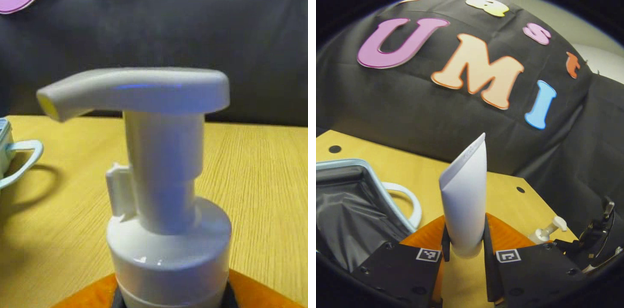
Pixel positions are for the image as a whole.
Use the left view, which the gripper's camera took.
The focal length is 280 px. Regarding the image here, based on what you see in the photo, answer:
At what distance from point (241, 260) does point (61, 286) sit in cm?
16.4

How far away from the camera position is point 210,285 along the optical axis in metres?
0.089

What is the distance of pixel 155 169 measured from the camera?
0.079 meters

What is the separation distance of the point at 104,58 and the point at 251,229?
1.685 feet

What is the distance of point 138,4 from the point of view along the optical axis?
49.5 cm

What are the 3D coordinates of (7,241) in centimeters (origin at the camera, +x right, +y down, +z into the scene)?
(-16.9, 11.2, 26.4)

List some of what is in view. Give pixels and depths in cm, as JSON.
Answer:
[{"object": "pump bottle", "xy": [163, 241], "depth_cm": 8.8}]

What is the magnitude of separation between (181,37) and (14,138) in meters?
0.453

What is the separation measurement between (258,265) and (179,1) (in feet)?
1.749

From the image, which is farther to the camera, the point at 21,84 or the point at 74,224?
the point at 21,84

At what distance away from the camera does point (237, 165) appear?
15.47 inches

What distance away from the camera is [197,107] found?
6.9cm

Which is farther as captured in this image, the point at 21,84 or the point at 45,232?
the point at 21,84

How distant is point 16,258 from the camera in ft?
0.785

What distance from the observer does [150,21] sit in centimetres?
50.8

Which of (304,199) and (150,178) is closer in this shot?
(150,178)

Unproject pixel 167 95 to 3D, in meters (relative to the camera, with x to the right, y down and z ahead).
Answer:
(0.003, -0.017, 0.067)

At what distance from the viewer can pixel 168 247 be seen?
0.086m
